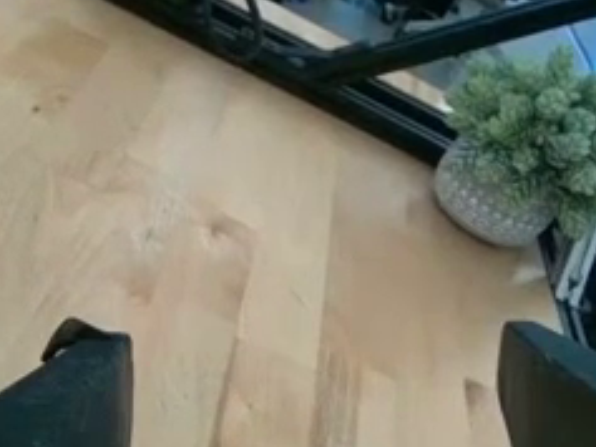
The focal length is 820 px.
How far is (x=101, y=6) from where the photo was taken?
2.038 feet

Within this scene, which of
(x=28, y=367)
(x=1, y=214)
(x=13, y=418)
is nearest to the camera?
(x=13, y=418)

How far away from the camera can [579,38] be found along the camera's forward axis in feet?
2.100

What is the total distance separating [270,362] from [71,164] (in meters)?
0.161

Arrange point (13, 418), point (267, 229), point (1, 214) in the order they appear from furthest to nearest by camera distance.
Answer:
point (267, 229)
point (1, 214)
point (13, 418)

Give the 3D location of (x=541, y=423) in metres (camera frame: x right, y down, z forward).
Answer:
(0.028, 0.023, 0.096)

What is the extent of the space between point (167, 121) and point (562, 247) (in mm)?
319

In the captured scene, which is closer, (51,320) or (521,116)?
(51,320)

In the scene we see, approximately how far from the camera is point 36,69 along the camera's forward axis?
1.673ft

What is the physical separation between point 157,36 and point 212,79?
0.058 meters

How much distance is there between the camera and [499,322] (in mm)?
551

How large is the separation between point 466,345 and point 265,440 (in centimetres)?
18.6

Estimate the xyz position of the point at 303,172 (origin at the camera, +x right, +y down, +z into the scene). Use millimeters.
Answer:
(2, -37, 577)

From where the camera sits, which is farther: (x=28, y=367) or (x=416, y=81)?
(x=416, y=81)

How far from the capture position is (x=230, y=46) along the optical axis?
0.650m

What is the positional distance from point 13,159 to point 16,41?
130 mm

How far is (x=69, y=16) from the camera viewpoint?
586 mm

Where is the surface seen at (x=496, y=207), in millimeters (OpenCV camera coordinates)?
(140, -12, 589)

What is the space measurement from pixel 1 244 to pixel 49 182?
63 millimetres

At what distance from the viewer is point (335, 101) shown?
2.197 feet

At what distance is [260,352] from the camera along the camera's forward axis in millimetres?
414

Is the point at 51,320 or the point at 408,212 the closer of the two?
the point at 51,320

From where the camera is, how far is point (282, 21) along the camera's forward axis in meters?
0.764
